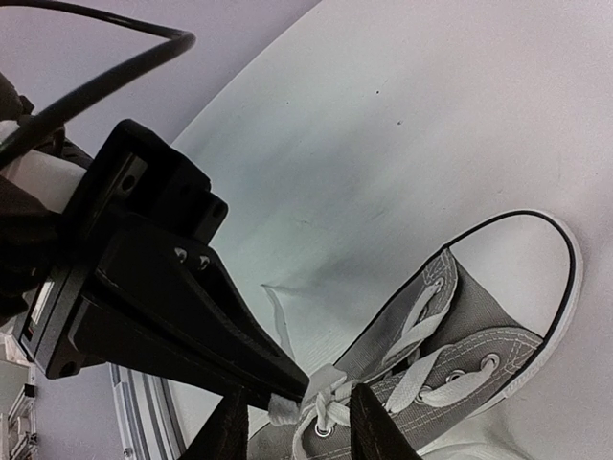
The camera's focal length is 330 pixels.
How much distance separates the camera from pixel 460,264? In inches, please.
approx. 6.0 in
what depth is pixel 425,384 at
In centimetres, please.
approx. 12.7 cm
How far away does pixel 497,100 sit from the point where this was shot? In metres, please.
approx. 0.216 m
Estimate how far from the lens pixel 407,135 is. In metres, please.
approx. 0.255 m
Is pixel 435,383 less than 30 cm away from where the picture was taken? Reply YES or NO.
YES
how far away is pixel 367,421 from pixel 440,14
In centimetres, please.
approx. 39.3 cm
